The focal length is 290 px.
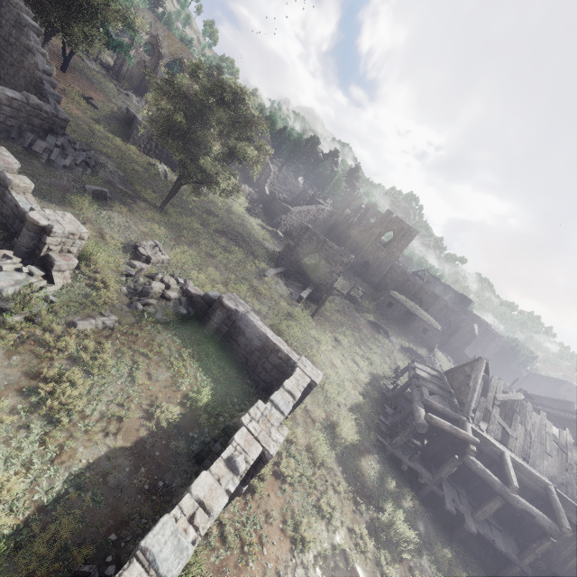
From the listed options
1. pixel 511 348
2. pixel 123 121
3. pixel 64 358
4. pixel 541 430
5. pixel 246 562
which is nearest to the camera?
pixel 246 562

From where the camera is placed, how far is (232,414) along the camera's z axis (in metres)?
11.1

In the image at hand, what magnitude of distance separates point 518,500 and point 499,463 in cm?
218

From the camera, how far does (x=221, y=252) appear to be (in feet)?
72.3

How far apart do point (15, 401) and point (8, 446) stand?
111 centimetres

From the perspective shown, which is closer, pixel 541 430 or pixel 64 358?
pixel 64 358

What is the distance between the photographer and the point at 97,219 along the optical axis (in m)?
14.9

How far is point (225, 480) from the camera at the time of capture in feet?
20.5

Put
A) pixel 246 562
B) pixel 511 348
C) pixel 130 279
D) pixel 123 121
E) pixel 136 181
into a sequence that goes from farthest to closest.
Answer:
pixel 511 348 → pixel 123 121 → pixel 136 181 → pixel 130 279 → pixel 246 562

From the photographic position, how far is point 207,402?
416 inches

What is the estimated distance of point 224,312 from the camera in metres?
13.3

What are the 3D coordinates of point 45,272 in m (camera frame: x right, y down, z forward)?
(-8.55, -0.56, 10.16)

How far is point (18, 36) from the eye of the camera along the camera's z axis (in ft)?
54.7

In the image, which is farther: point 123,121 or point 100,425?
point 123,121

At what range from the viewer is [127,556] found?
245 inches

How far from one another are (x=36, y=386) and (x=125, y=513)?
3.97 metres

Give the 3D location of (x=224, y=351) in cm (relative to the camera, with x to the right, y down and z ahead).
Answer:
(-303, 299, 1375)

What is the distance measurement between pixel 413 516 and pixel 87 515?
12.8 metres

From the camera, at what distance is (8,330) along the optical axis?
26.7 ft

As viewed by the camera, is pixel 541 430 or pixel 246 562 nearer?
pixel 246 562

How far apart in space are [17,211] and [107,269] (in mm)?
3503

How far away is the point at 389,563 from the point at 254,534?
5.98 metres

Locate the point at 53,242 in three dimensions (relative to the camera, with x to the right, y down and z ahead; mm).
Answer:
(-8096, -1601, 9945)
